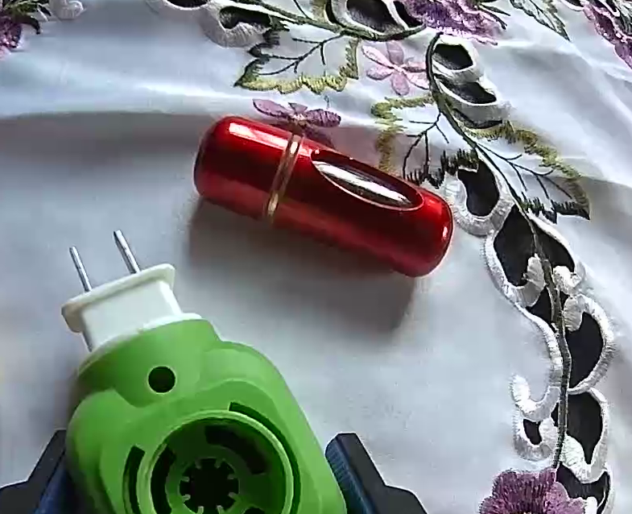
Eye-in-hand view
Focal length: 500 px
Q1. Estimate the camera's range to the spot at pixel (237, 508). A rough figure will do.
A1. Depth: 8cm.

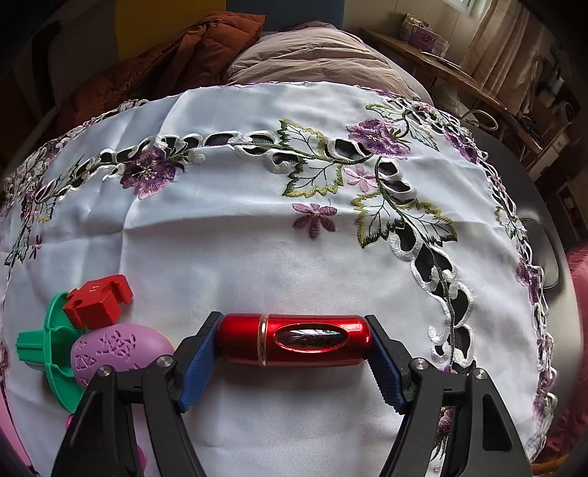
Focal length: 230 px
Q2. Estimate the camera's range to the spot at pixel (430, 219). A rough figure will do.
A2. Depth: 16cm.

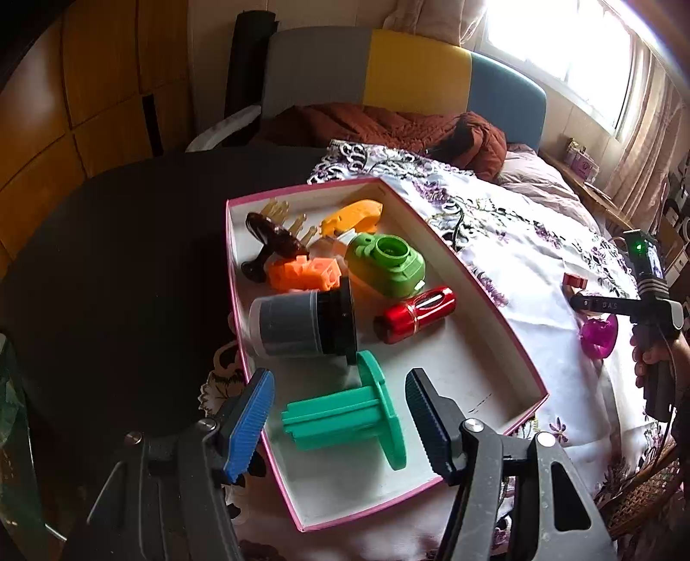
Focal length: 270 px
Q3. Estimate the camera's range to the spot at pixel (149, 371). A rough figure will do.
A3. Depth: 17cm.

